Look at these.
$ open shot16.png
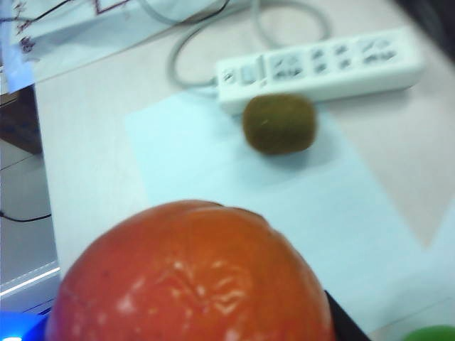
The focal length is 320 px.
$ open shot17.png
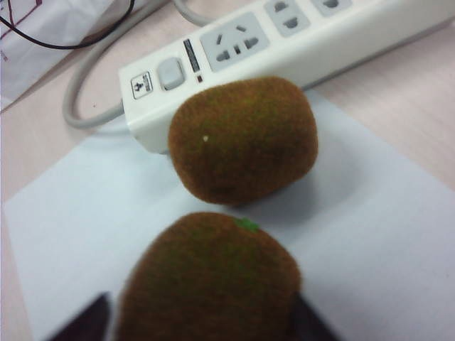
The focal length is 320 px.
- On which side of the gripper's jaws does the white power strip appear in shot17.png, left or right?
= right
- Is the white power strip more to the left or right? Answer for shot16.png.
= right
